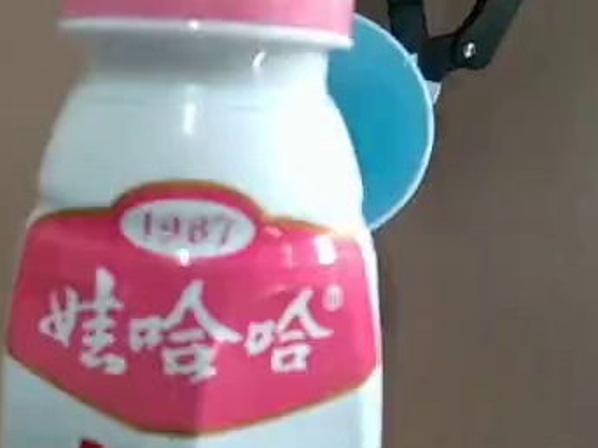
The red label at pixel [191, 314] measures 2.8 cm across.
The estimate for the length of the red label at pixel [191, 314] is 4.6 cm.
The 3D distance between the bottle at pixel [191, 363] and the red label at pixel [191, 314] comes to 0.5 cm.
